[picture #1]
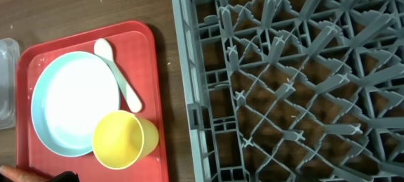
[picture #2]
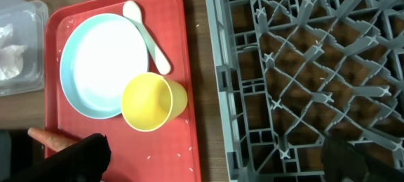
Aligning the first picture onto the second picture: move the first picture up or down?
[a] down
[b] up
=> b
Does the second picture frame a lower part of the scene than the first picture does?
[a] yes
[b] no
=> a
